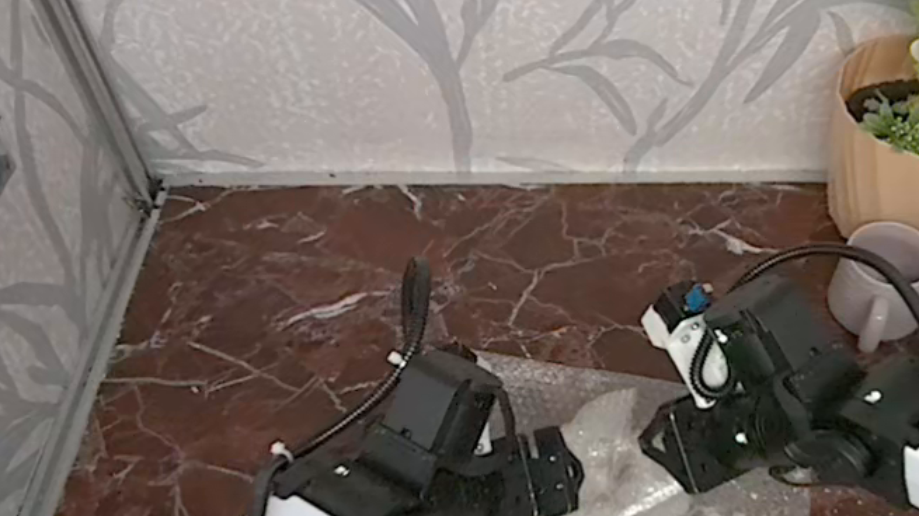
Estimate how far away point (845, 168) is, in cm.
108.0
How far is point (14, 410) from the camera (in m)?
1.03
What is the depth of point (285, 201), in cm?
122.2
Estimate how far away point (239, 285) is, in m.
1.14
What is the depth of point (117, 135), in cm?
118.5
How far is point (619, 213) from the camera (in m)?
1.20
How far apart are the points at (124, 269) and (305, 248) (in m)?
0.23
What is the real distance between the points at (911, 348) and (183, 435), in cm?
74.5
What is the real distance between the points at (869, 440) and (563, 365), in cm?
49.6
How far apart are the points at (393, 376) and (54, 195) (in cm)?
62.9
